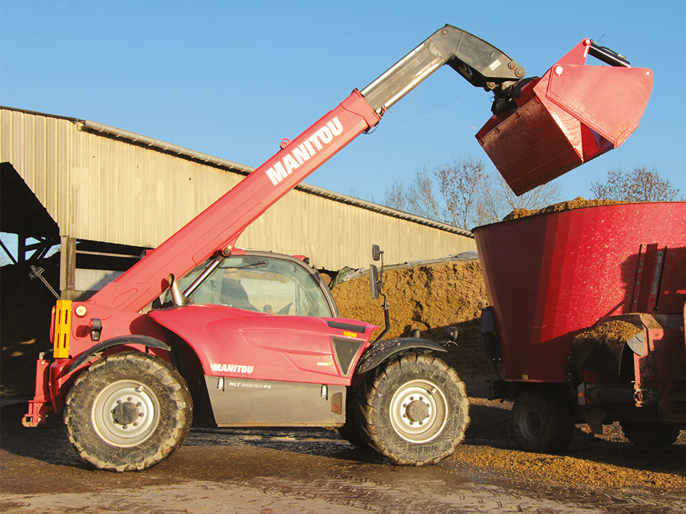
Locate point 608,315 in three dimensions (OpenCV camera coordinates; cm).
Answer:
(270, 60, 634)

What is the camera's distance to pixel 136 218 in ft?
54.7

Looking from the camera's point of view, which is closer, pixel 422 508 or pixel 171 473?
pixel 422 508

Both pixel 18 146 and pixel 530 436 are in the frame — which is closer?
pixel 530 436

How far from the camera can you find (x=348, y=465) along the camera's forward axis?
5.91 metres

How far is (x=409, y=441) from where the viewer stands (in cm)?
584

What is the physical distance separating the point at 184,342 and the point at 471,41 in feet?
14.6

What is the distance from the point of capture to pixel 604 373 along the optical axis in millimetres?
6207

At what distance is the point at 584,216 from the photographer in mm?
6453

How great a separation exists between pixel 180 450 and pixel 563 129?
521 cm

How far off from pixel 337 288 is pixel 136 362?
11784 mm

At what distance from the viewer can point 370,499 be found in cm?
455

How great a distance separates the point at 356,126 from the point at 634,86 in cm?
284

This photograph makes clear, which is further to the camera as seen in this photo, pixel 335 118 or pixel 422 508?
pixel 335 118

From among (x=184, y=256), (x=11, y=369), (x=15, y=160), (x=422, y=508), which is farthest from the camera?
(x=11, y=369)

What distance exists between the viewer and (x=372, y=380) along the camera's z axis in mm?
5891

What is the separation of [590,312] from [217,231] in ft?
12.8

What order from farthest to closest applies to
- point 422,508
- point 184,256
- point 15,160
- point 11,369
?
point 11,369 > point 15,160 > point 184,256 > point 422,508

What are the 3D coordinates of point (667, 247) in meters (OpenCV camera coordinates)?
(3.19, -0.10, 6.15)

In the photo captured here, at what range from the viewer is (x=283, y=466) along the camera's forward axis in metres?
5.88

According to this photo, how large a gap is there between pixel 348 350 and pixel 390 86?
292 centimetres

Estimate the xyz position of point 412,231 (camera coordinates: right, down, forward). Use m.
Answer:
(3.05, -1.10, 27.42)

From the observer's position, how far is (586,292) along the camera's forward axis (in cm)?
646
